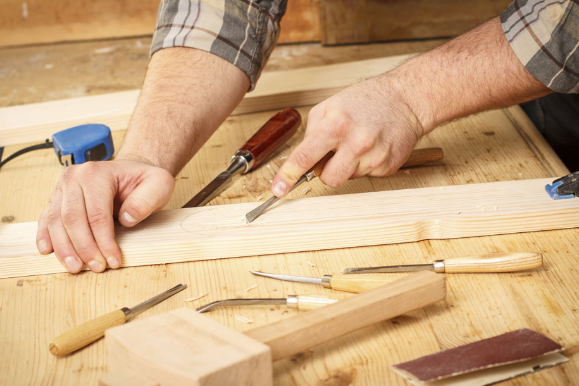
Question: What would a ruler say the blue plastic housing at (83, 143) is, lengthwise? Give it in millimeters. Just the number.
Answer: 77

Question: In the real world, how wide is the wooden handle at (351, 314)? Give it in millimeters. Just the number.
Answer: 30

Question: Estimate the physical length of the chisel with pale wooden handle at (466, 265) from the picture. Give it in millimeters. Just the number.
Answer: 211

